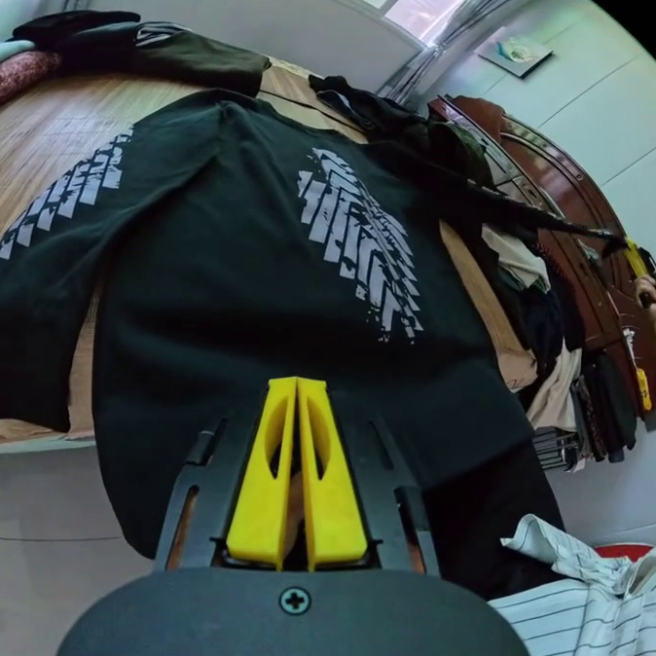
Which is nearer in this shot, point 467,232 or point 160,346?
point 160,346

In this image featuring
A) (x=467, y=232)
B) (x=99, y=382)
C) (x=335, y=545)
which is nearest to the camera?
(x=335, y=545)

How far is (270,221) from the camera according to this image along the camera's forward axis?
0.962ft

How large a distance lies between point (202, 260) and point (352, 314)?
0.504ft

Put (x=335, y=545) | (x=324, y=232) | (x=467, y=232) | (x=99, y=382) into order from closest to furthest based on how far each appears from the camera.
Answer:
1. (x=335, y=545)
2. (x=99, y=382)
3. (x=324, y=232)
4. (x=467, y=232)

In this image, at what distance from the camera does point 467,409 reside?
33.6 centimetres

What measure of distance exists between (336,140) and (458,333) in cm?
49.5

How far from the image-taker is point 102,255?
0.162 m

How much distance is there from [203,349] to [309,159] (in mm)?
402

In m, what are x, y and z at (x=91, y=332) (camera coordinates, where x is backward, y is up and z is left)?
(-0.157, 0.006, 0.171)

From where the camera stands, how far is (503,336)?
0.550 metres

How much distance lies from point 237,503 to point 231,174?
0.351 metres

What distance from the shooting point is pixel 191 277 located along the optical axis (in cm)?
20.8

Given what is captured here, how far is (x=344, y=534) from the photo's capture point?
0.056 metres

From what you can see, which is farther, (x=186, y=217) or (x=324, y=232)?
(x=324, y=232)

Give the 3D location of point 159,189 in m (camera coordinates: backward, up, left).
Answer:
(-0.229, 0.147, 0.160)

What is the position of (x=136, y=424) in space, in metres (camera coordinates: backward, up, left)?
(-0.143, -0.058, 0.124)

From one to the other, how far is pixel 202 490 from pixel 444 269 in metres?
0.527

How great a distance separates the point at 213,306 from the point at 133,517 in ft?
0.536

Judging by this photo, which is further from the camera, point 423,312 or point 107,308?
point 423,312

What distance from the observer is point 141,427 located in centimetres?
14.4

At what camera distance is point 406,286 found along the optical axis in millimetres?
371

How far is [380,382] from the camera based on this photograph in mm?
292
